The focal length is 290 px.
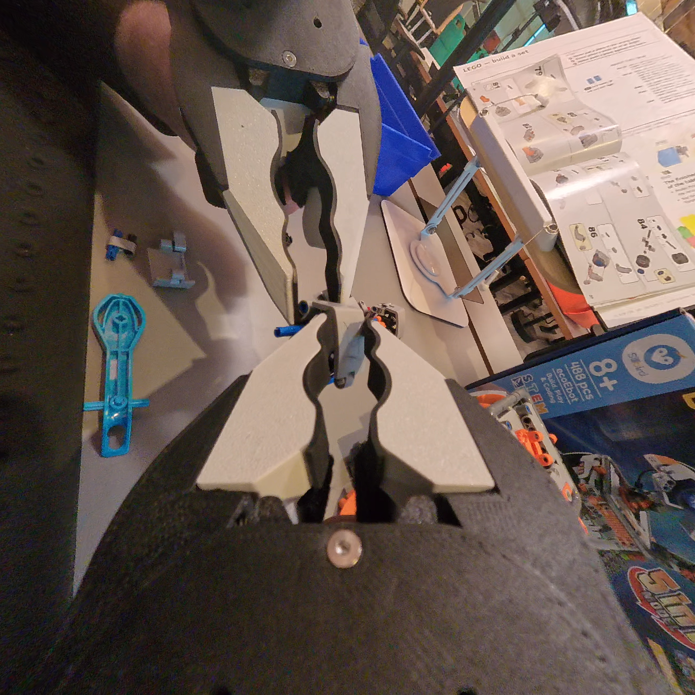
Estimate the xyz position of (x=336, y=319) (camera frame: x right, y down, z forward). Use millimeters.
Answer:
(-5, -13, 137)

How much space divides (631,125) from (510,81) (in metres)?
0.17

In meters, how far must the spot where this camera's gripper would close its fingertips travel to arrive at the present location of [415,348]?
0.25

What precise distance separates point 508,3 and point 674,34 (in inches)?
280.09

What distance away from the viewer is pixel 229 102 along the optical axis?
0.400ft

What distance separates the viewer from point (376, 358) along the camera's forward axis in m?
0.10

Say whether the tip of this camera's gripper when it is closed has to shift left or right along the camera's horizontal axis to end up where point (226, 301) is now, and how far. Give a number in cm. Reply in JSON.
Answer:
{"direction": "left", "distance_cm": 10.0}

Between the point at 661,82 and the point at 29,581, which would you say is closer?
the point at 29,581

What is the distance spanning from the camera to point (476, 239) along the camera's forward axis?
3005 millimetres

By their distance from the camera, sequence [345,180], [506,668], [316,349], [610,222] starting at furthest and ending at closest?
1. [610,222]
2. [345,180]
3. [316,349]
4. [506,668]

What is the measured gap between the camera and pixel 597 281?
0.988ft

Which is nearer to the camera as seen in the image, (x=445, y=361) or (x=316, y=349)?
(x=316, y=349)

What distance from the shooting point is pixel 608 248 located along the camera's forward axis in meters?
0.31

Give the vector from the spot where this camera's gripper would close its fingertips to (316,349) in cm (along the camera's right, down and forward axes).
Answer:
(-1.2, 1.5, -4.6)

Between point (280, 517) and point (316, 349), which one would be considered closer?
point (280, 517)

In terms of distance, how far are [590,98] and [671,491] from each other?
0.48 meters

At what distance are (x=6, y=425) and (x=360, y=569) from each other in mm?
170

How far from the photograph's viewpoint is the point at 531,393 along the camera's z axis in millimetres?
344

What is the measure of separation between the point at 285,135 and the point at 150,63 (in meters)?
0.10

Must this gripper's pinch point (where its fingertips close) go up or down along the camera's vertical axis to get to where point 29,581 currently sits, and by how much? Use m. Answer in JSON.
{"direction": "down", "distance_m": 0.107}

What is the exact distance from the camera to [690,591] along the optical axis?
0.811 ft

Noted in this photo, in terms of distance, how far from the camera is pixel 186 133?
0.599 feet

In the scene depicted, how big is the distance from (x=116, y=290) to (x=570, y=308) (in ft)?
5.90

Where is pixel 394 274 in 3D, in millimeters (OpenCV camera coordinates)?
(68, -107, 426)

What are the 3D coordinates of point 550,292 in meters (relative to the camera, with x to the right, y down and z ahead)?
(1.052, -0.287, 1.515)

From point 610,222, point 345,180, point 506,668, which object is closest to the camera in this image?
point 506,668

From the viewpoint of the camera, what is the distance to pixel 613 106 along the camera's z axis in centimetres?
37.7
